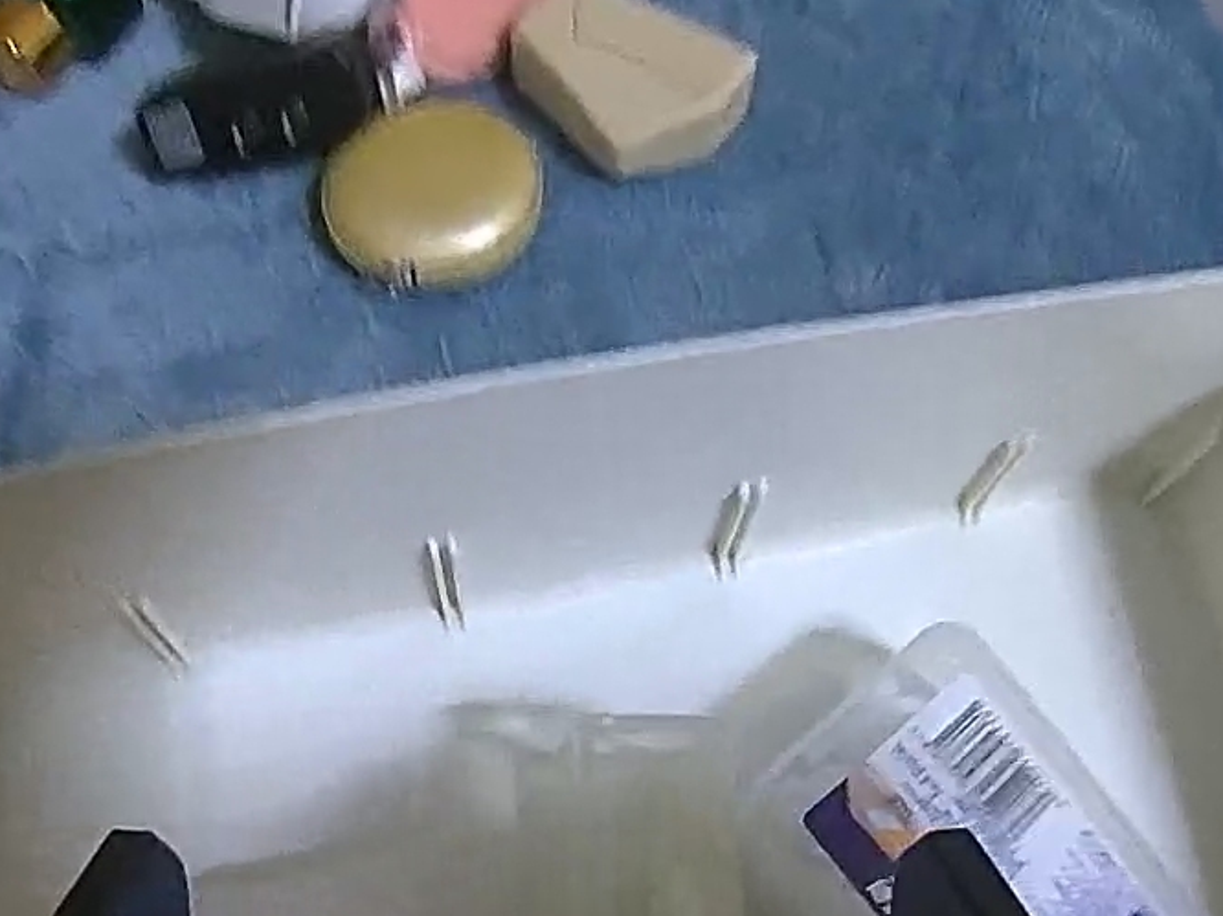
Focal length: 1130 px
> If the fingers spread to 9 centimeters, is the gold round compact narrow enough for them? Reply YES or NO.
YES
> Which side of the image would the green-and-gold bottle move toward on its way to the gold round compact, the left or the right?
right
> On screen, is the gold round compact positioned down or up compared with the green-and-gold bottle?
down
